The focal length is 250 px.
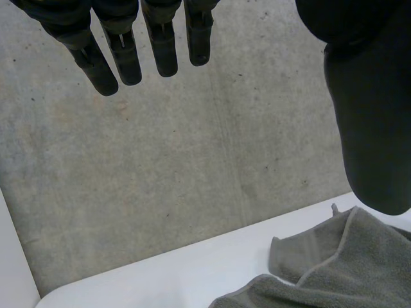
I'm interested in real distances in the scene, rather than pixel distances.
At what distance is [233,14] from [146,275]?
27.84 inches

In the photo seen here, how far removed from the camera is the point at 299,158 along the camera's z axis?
0.75 m

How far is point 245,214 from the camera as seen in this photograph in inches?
28.84

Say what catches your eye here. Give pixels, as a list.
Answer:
- towel (335, 257)

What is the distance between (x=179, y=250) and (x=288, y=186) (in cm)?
36.6

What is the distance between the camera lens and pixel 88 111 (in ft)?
2.02

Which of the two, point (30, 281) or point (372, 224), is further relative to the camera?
point (30, 281)

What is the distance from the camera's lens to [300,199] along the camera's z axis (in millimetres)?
766

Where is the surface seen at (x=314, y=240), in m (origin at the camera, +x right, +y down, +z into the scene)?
(0.229, 0.179, 0.527)

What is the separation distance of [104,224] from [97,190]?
9.2cm

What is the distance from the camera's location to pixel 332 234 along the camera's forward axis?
1.686ft

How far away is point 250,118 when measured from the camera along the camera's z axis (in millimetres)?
707

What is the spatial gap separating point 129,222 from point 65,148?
0.25m

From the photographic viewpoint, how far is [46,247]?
2.059 feet

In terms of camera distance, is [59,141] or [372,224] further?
[59,141]

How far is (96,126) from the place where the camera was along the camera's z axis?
623 millimetres

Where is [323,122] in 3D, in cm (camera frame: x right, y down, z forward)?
(35.3, -10.0, 75.6)

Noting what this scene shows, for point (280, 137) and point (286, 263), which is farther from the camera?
point (280, 137)
